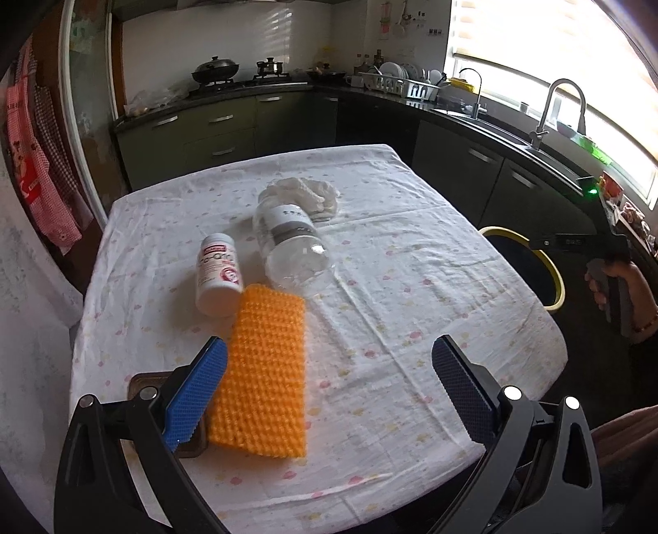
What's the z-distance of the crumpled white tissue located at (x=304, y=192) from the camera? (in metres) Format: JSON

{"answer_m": 0.299}

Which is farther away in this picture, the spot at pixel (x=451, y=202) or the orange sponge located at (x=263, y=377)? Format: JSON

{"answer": "spot at pixel (x=451, y=202)"}

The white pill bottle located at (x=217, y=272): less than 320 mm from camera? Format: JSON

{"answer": true}

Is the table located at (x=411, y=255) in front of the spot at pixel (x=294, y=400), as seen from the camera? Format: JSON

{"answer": false}

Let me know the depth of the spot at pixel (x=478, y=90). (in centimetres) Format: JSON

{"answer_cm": 93.8}

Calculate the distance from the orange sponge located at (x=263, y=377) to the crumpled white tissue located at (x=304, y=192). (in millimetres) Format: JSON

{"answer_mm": 218}

